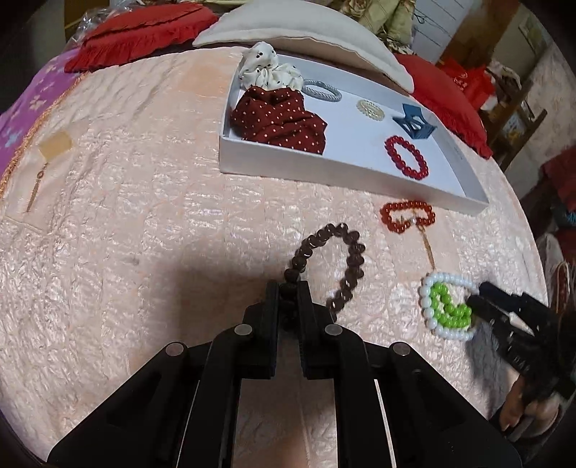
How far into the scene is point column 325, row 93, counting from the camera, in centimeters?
approximately 23.8 cm
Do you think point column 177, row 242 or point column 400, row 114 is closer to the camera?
point column 177, row 242
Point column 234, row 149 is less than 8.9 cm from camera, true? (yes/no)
no
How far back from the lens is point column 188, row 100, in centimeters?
approximately 18.5 cm
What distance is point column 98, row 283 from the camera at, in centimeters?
approximately 9.8 cm
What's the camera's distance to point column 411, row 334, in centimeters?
approximately 13.4 cm
